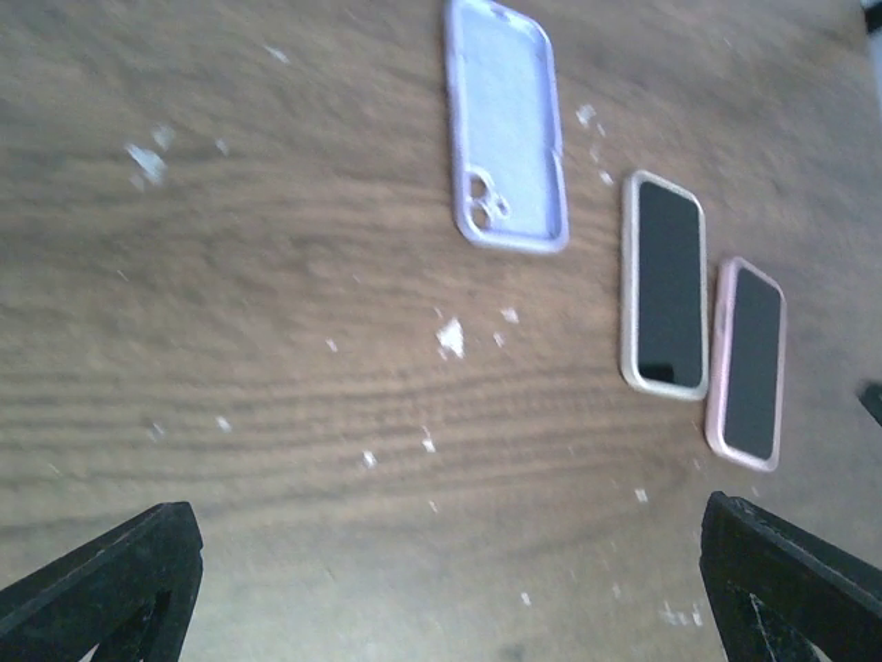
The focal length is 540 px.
With pixel x increasing to the right, is the phone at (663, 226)'s x-coordinate minus the image centre's x positive or negative?
=> Positive.
Which sideways error, right or left from the camera's view, does the gripper have when the phone is the reference?
=> Left.
